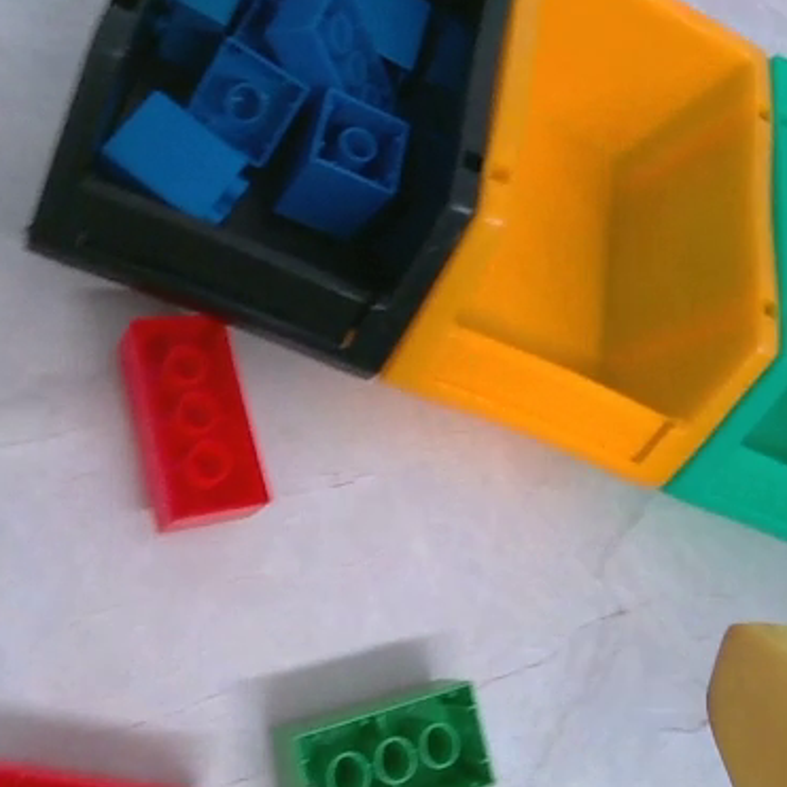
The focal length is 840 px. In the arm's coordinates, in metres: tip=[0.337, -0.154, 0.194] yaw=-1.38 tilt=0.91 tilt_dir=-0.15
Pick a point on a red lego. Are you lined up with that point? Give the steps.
Red lego: at (202, 465)
Where the gripper would land, going straight down: (54, 683)
Offset right in the image ≈ 0.034 m
Offset up in the image ≈ 0.061 m
Image right, in the arm's axes = (cos(yaw), sin(yaw)) = (cos(-1.38), sin(-1.38)) = (0.190, -0.982)
Image up, in the arm's axes = (-sin(yaw), cos(yaw)) = (0.982, 0.190)
Move = offset right × image right + offset up × image up = 0.034 × (0.190, -0.982) + 0.061 × (0.982, 0.190) = (0.066, -0.022) m
Goal = tip + move = (0.337, -0.154) + (0.066, -0.022) = (0.403, -0.176) m
Distance to move = √(0.066² + (-0.022)²) = 0.070 m
Lined up (within 0.02 m)? 0.070 ≥ 0.02, so no
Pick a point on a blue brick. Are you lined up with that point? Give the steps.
Blue brick: at (164, 151)
Where the gripper would land, going straight down: (54, 683)
Offset right in the image ≈ 0.013 m
Offset up in the image ≈ 0.158 m
Image right, in the arm's axes = (cos(yaw), sin(yaw)) = (cos(-1.38), sin(-1.38)) = (0.190, -0.982)
Image up, in the arm's axes = (-sin(yaw), cos(yaw)) = (0.982, 0.190)
Move = offset right × image right + offset up × image up = 0.013 × (0.190, -0.982) + 0.158 × (0.982, 0.190) = (0.158, 0.017) m
Goal = tip + move = (0.337, -0.154) + (0.158, 0.017) = (0.495, -0.137) m
Distance to move = √(0.158² + 0.017²) = 0.159 m
Lined up (within 0.02 m)? 0.159 ≥ 0.02, so no
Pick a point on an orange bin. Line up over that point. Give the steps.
Orange bin: at (599, 317)
Where the gripper would land, going straight down: (54, 683)
Offset right in the image ≈ 0.215 m
Offset up in the image ≈ 0.147 m
Image right, in the arm's axes = (cos(yaw), sin(yaw)) = (cos(-1.38), sin(-1.38)) = (0.190, -0.982)
Image up, in the arm's axes = (-sin(yaw), cos(yaw)) = (0.982, 0.190)
Move = offset right × image right + offset up × image up = 0.215 × (0.190, -0.982) + 0.147 × (0.982, 0.190) = (0.185, -0.183) m
Goal = tip + move = (0.337, -0.154) + (0.185, -0.183) = (0.522, -0.337) m
Distance to move = √(0.185² + (-0.183)²) = 0.260 m
Lined up before moving (within 0.02 m)? 0.260 ≥ 0.02, so no
